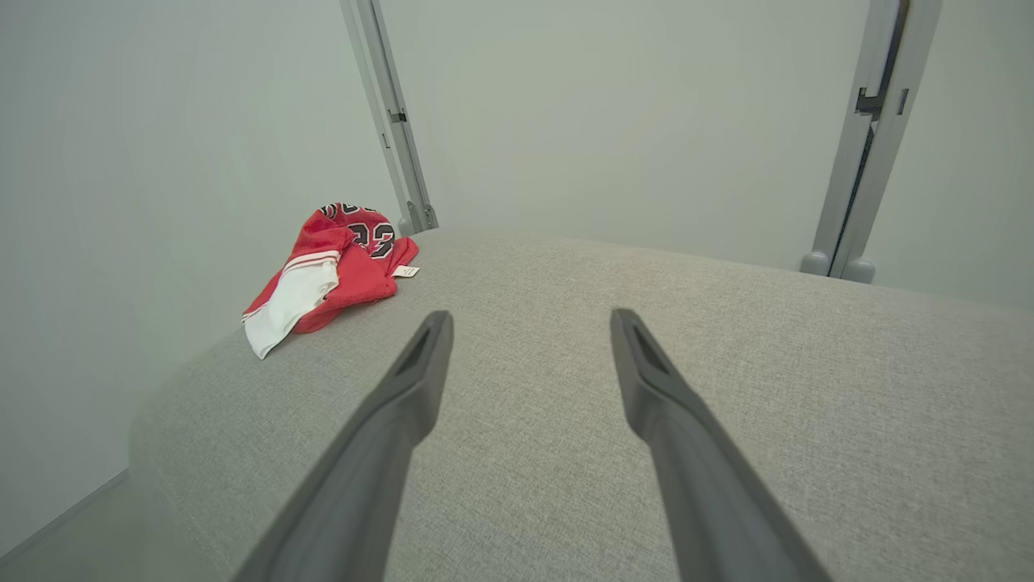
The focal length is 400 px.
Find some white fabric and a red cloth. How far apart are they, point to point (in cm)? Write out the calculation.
White fabric: pixel (307, 281), depth ≈ 47.0 cm
Red cloth: pixel (346, 233), depth ≈ 50.5 cm
Offset across the image ≈ 7.0 cm
Depth offset = 50.5 − 47.0 = 3.5 cm
Total distance = √(offset across the image² + depth offset²) = √(7.0² + 3.5²) = 7.8 cm
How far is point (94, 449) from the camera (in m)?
0.62
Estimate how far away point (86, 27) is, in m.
0.53
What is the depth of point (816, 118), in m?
0.60
